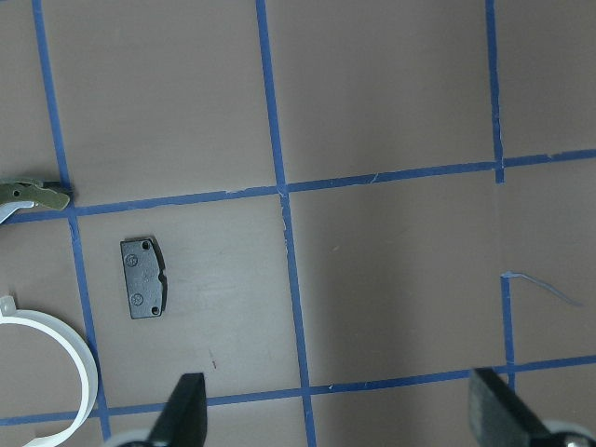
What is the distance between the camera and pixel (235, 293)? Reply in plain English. The estimated depth of pixel (235, 293) from the camera is 49.7 centimetres.
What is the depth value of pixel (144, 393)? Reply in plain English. As far as I can tell, pixel (144, 393) is 51.0 centimetres from the camera.
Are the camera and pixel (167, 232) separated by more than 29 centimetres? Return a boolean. true
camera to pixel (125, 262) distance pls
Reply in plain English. The z-distance from the camera to pixel (125, 262) is 48.5 centimetres.
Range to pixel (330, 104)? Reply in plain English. The camera is separated from pixel (330, 104) by 47.4 centimetres.
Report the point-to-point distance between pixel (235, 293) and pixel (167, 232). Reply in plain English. Pixel (167, 232) lies at a distance from pixel (235, 293) of about 10.4 centimetres.
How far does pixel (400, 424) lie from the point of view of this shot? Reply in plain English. The estimated depth of pixel (400, 424) from the camera is 51.3 centimetres.
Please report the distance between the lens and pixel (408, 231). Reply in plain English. Pixel (408, 231) appears at a camera distance of 48.8 centimetres.
